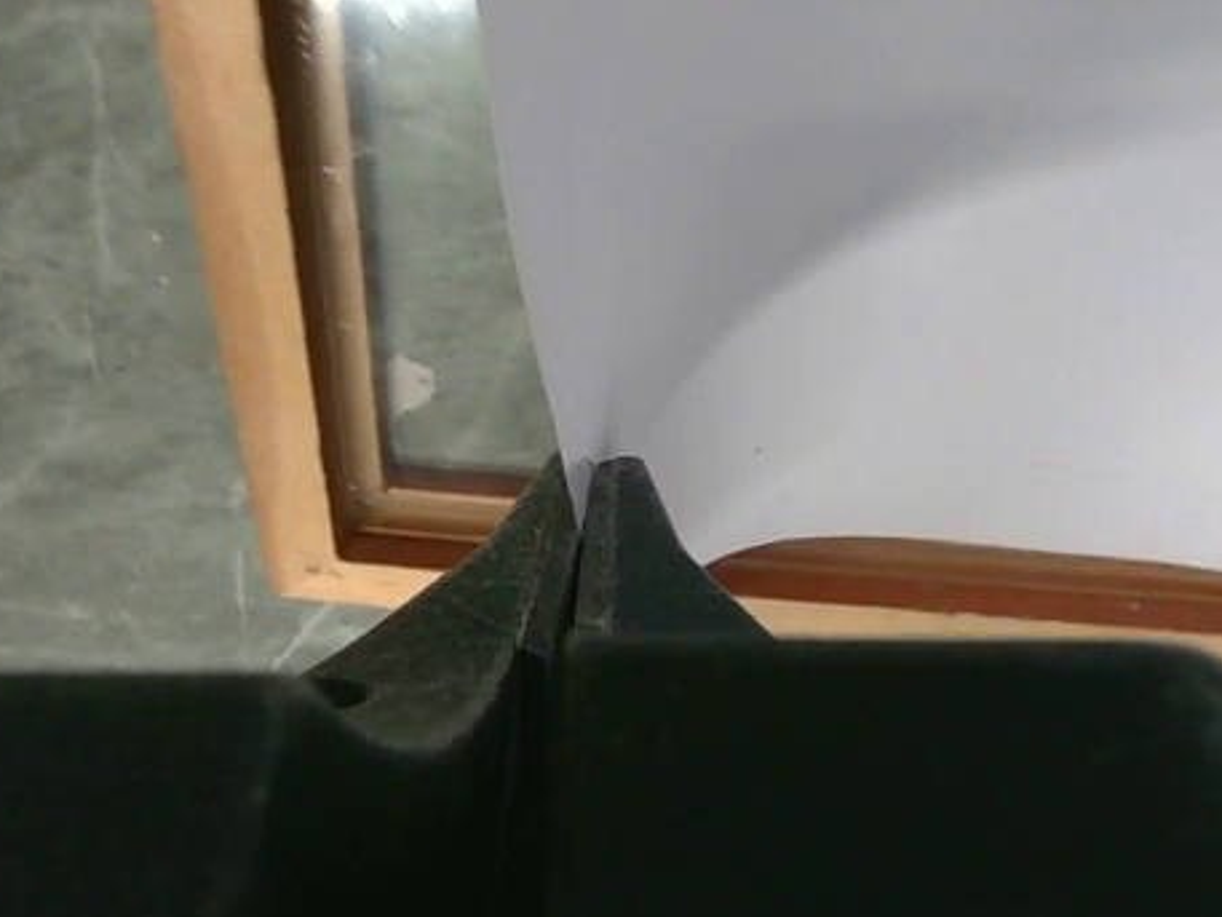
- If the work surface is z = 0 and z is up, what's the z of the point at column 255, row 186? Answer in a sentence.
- It's 1.9 centimeters up.
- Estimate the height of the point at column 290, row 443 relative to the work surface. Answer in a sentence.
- Its height is 1.9 centimeters.
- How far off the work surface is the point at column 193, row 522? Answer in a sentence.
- Its height is 0.0 centimeters.
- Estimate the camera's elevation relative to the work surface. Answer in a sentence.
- The camera is at 15.3 centimeters.
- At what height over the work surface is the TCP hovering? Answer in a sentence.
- I'd estimate 5.2 centimeters.
